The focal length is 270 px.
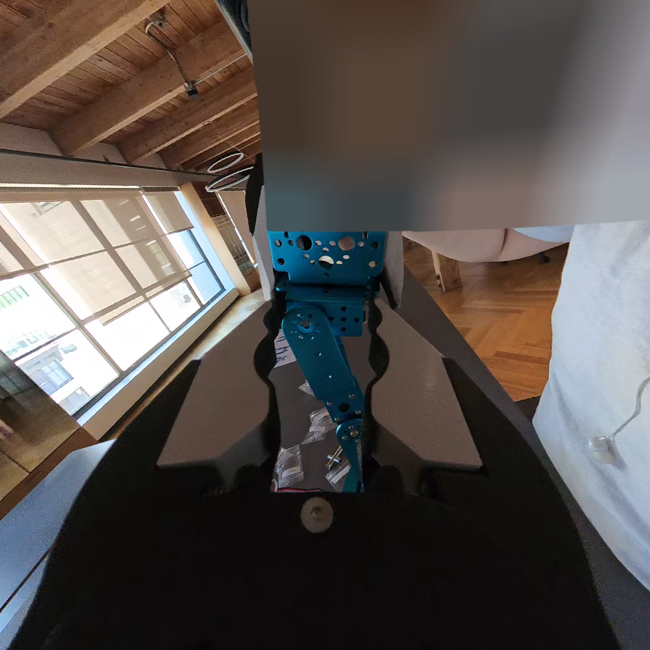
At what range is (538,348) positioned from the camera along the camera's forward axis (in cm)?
182.2

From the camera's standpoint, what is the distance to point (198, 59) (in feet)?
10.379

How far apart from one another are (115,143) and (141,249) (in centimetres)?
174.4

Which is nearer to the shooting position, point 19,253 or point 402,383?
point 402,383

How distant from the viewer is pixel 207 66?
3.189 meters

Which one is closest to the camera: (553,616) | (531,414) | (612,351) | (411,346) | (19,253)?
(553,616)

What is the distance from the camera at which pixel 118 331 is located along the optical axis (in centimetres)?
396.0

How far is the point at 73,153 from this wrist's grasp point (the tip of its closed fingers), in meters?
5.401

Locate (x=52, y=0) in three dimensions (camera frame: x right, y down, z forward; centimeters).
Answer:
(-210.3, -250.6, 210.8)

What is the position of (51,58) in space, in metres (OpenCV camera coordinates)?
(-2.275, -2.215, 2.269)

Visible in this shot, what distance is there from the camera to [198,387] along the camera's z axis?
0.270 ft

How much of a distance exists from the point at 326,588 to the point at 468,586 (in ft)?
0.071

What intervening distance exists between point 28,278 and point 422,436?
181.72 inches

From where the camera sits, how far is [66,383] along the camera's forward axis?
3.188 meters

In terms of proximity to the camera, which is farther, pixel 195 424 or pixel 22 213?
pixel 22 213

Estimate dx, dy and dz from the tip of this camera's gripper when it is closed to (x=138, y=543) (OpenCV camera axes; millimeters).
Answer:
(-32, 52, -106)

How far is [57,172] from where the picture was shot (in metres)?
3.449

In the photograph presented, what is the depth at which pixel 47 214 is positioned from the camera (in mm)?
3505

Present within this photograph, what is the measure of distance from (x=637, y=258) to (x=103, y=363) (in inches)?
185.78

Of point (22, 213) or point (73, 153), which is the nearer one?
point (22, 213)

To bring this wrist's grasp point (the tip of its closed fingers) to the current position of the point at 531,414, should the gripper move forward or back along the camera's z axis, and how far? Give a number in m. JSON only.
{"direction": "forward", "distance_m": 0.413}

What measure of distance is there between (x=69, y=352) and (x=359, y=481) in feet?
14.459

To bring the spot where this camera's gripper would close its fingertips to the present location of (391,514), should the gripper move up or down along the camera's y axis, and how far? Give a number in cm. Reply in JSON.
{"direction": "down", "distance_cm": 4.9}

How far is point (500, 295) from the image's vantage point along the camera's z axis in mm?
2570

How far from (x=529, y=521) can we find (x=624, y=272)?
246 mm

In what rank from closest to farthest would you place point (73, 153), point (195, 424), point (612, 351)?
point (195, 424) < point (612, 351) < point (73, 153)

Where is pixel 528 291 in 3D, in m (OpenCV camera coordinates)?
(1.826, -0.296, 2.442)
